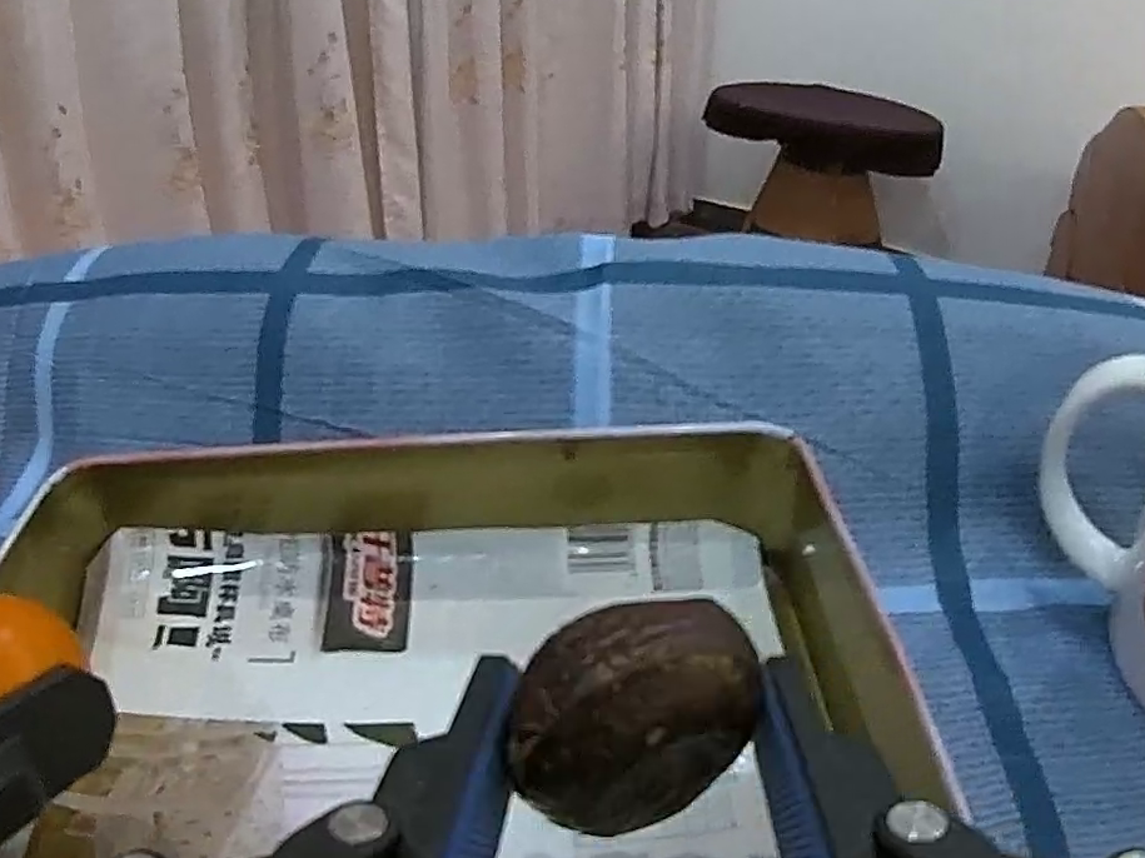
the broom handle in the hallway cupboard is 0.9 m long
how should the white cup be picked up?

by its handle, keeping it upright

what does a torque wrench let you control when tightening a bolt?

how much torque is applied

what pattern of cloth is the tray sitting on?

a blue checked one

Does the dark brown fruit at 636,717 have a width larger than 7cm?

Nope

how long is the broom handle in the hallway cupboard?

0.9 m

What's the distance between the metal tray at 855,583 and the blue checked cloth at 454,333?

Somewhere around 14.3cm.

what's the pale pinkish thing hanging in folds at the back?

a curtain

